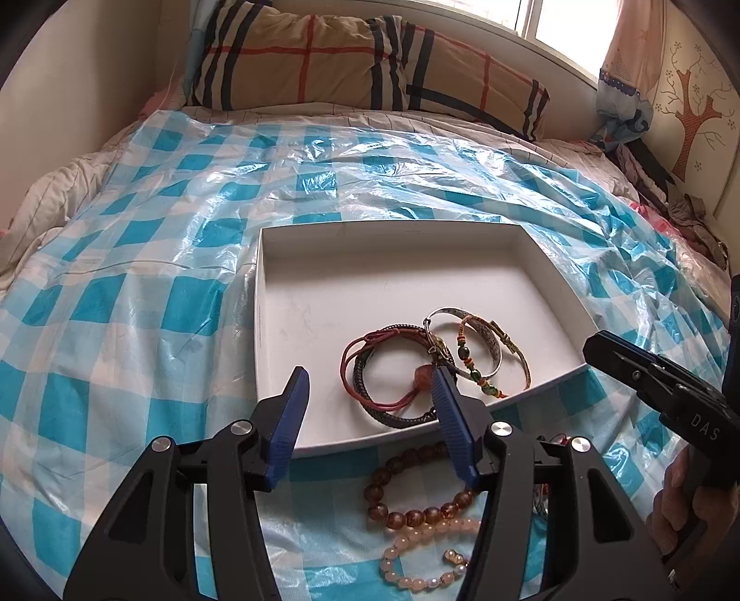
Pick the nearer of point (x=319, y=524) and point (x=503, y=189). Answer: point (x=319, y=524)
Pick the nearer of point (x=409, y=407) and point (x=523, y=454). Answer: point (x=523, y=454)
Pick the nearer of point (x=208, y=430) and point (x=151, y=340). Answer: point (x=208, y=430)
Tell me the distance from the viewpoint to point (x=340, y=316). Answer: 0.226 meters
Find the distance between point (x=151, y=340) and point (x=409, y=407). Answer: 0.203 meters
